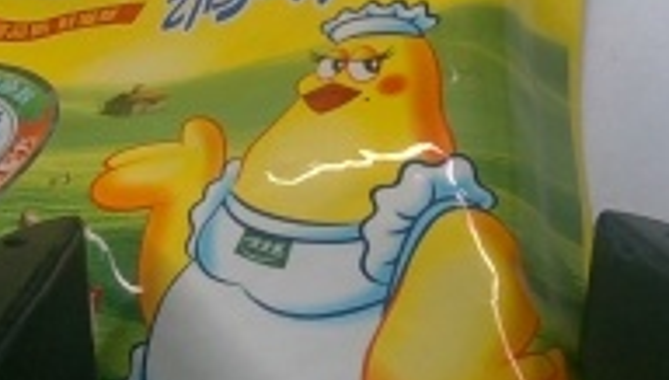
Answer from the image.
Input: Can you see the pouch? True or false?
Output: True.
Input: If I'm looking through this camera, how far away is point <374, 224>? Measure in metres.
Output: 0.100 meters.
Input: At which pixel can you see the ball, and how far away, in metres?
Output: Can't see any ball.
